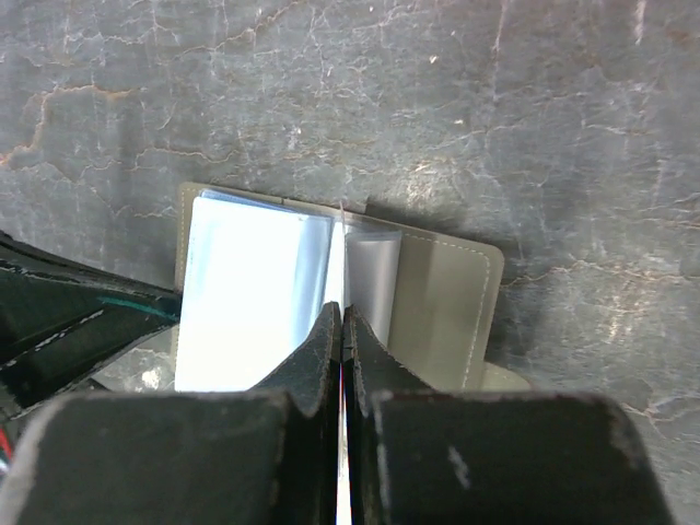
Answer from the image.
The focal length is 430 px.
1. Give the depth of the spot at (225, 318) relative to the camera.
20.6 centimeters
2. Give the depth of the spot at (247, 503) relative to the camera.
3.0 centimeters
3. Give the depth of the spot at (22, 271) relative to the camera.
16.9 centimeters
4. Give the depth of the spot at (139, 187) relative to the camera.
23.9 centimeters
